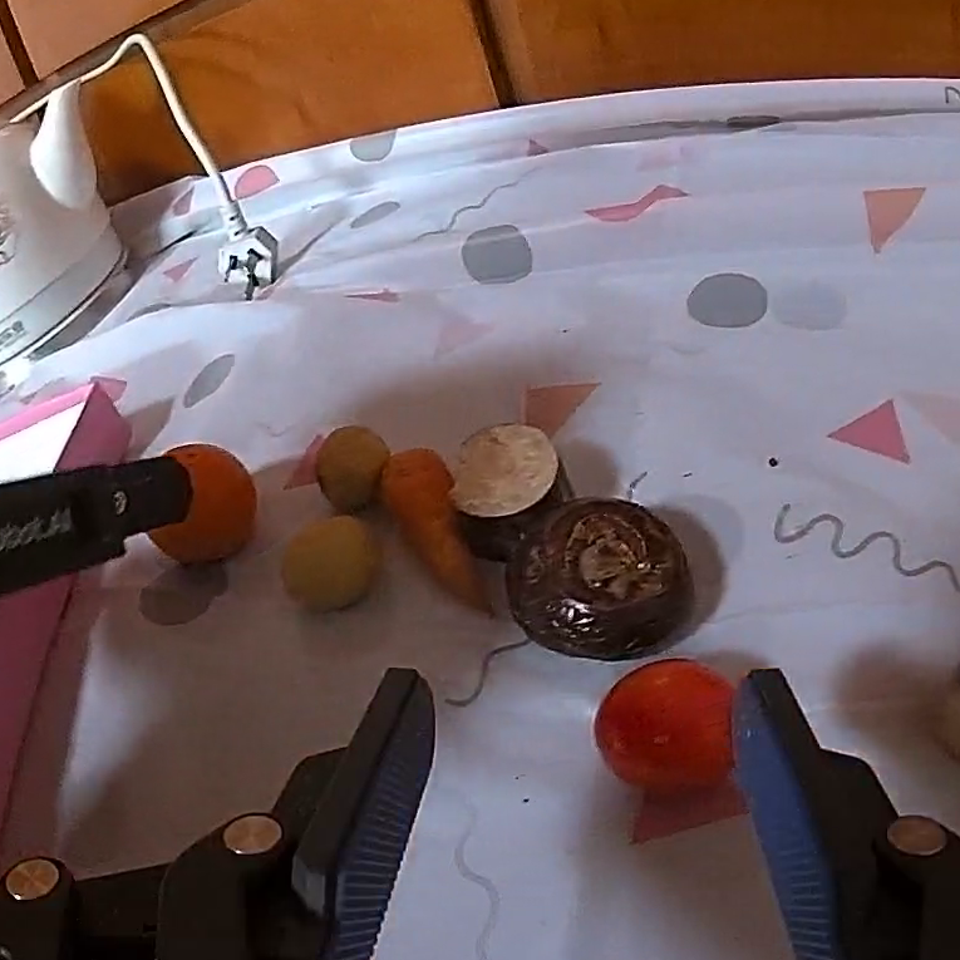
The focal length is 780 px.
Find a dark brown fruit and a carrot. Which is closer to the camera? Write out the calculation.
Dark brown fruit: pixel (601, 575), depth ~ 17.5 cm
Carrot: pixel (413, 478), depth ~ 21.9 cm
Depths: 17.5 < 21.9
Closer to the camera: dark brown fruit
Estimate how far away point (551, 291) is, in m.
0.302
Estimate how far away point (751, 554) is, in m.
0.196
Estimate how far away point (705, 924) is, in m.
0.131
